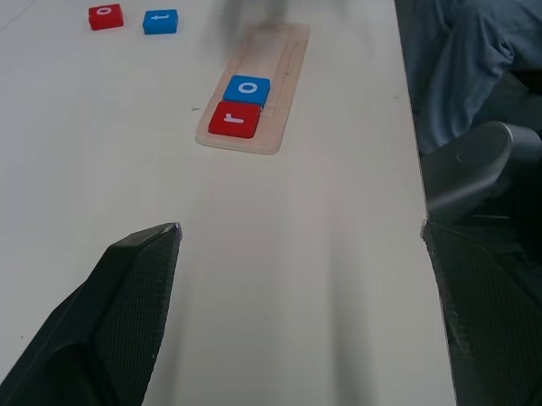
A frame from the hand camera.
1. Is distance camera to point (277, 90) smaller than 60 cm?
yes
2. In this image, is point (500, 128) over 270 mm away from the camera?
yes
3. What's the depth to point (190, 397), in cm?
14.7 cm
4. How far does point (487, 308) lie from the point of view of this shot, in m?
0.073 m
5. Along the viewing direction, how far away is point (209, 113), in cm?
25.7 cm
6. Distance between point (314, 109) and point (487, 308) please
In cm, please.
20.8 cm
